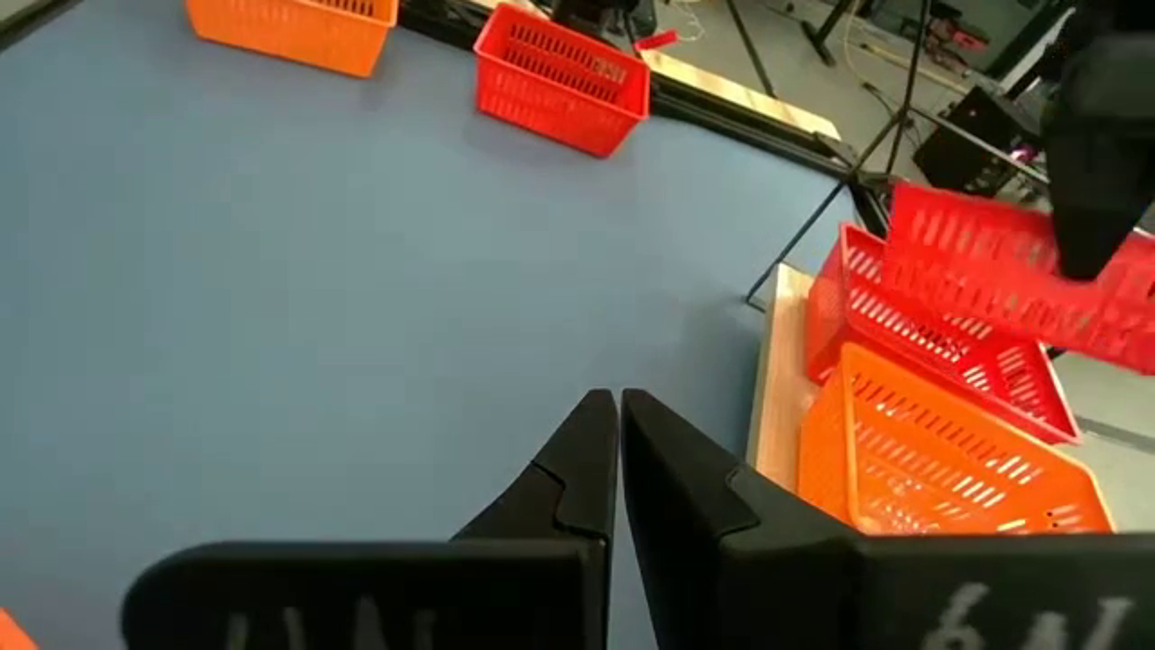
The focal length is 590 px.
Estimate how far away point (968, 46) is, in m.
3.970
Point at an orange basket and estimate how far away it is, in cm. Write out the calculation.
Location: (327, 33)
Edges: (204, 38), (385, 38)
Span in the image = 385 - 204 = 181 px
Actual span ≈ 13.2 cm
Depth = focal length × actual span / span in the image = 590 × 13.2 / 181 = 43.0 cm
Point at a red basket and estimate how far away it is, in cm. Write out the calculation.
Location: (580, 100)
Edges: (475, 49), (641, 118)
Span in the image = √((641 - 475)² + (118 - 49)²) = 180 px
Actual span ≈ 14.4 cm
Depth = focal length × actual span / span in the image = 590 × 14.4 / 180 = 47.2 cm
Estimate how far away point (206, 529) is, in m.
0.249
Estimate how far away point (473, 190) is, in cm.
44.1
